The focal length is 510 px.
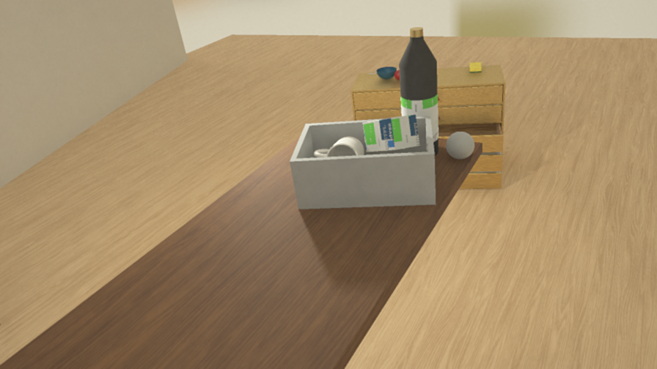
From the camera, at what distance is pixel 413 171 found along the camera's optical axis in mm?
1045

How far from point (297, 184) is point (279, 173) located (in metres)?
0.20

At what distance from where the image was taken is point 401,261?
927mm

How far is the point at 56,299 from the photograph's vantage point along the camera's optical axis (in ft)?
7.86

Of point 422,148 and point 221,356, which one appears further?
point 422,148

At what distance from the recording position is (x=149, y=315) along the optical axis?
882 mm

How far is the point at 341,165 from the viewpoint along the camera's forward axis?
1.06m

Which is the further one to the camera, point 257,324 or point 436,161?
point 436,161

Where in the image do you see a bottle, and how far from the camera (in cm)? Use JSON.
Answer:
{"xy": [419, 82], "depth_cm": 116.6}

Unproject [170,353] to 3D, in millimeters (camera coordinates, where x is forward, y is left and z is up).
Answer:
(798, 249, -267)

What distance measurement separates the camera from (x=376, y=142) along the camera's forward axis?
113.2 centimetres

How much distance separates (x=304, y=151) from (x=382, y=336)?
105.6 centimetres

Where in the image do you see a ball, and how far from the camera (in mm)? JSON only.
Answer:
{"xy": [460, 145], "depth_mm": 1197}

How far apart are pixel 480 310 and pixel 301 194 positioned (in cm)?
120.8

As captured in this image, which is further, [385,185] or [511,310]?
[511,310]

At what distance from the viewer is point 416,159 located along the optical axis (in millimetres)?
1030

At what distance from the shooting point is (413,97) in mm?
1188

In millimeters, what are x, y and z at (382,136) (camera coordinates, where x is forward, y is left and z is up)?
(1106, -118, 105)

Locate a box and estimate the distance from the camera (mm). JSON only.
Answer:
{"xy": [391, 133], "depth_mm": 1074}

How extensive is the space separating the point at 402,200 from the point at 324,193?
16.8cm
